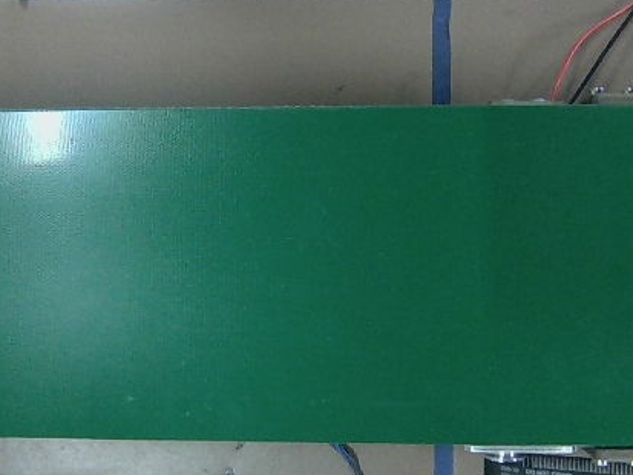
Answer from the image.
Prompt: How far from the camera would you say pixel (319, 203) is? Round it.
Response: About 32 cm.

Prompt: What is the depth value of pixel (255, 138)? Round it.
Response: About 32 cm.

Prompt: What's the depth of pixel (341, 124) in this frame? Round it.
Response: About 32 cm.

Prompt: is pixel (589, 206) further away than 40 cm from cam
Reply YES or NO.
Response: NO.

